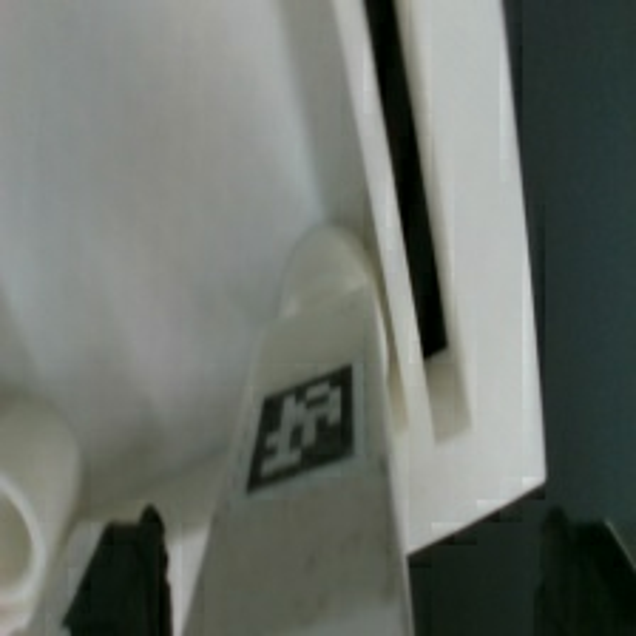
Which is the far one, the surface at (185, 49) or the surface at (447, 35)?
surface at (185, 49)
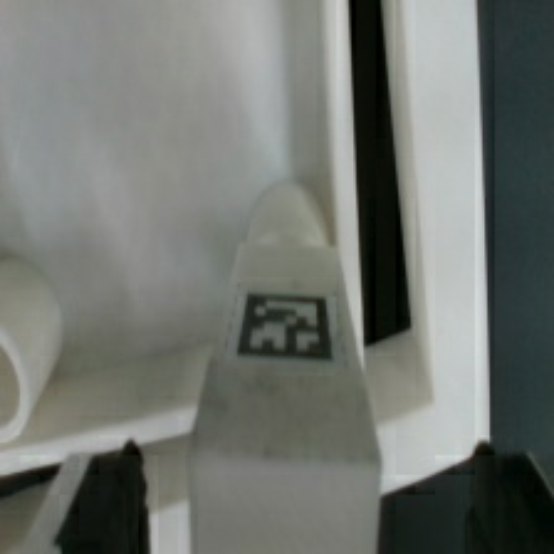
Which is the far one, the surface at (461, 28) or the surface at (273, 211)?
surface at (273, 211)
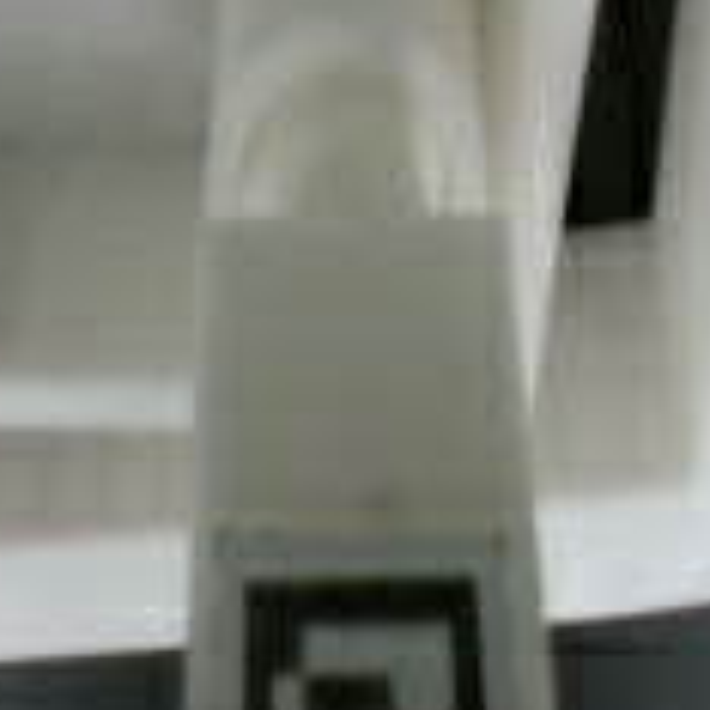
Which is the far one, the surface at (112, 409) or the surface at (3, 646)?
surface at (3, 646)
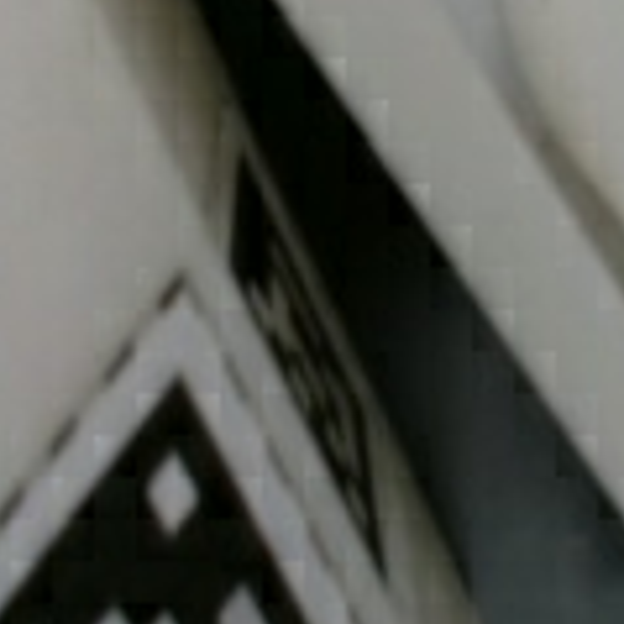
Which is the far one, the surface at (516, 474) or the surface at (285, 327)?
surface at (516, 474)
